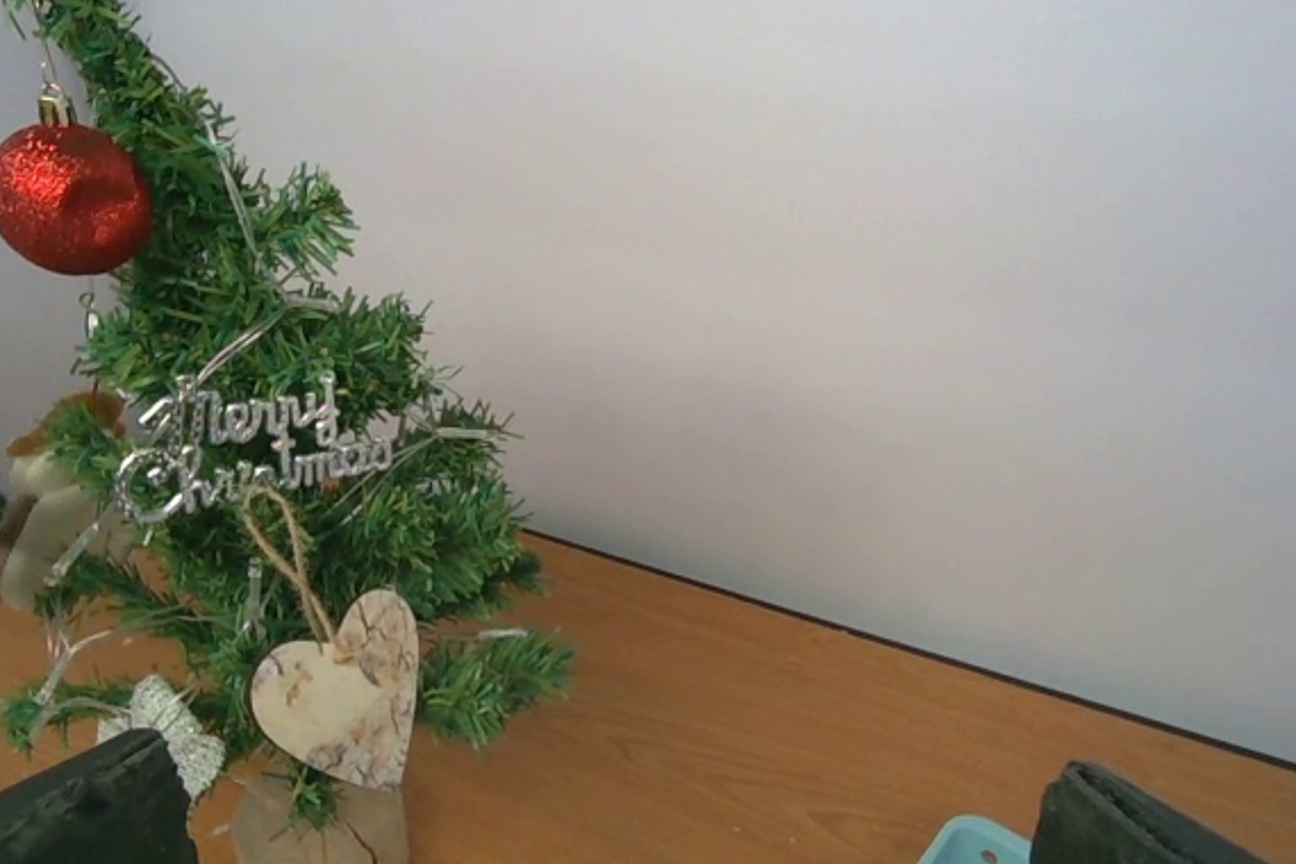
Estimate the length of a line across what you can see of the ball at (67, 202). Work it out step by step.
True size ≈ 4.8 cm
Edges: (67, 123), (67, 273)
Size in pixels = 273 - 123 = 150 px
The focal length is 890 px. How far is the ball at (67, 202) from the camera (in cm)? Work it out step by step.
Depth = focal length · true size / size in pixels = 890 · 4.8 / 150 = 28.5 cm
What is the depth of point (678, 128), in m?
0.64
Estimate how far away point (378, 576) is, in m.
0.41
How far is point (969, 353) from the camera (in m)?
0.62
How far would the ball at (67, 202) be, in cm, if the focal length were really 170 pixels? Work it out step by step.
Depth = focal length · true size / size in pixels = 170 · 4.8 / 150 = 5.4 cm
